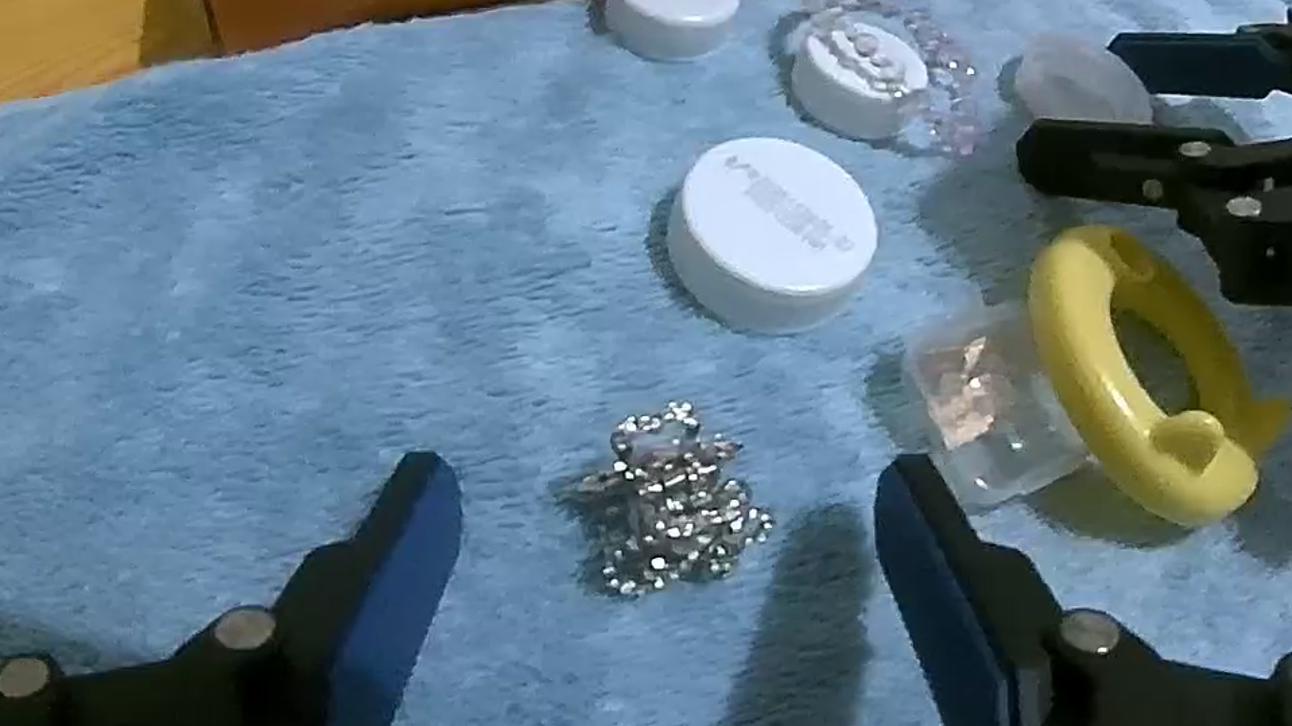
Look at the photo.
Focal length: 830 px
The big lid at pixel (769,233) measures 37 millimetres across.
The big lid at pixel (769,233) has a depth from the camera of 147 millimetres.
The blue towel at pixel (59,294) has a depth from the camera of 126 millimetres.
